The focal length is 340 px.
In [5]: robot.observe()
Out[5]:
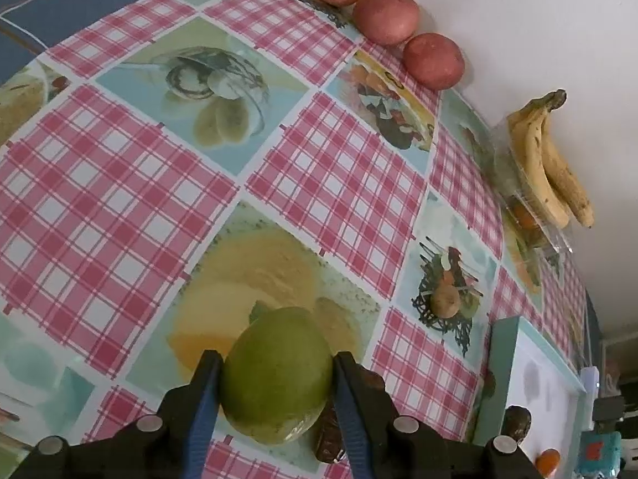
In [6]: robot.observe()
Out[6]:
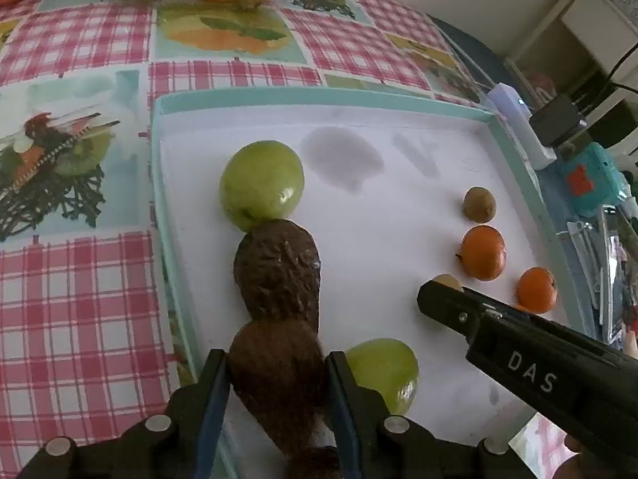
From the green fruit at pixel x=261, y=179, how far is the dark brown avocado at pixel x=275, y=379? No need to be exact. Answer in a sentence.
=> It's about 0.08 meters.
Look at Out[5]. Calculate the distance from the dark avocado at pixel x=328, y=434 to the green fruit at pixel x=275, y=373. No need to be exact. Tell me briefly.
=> Just about 0.08 meters.
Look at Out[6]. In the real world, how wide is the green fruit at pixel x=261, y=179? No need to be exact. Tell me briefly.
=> 0.04 meters or so.
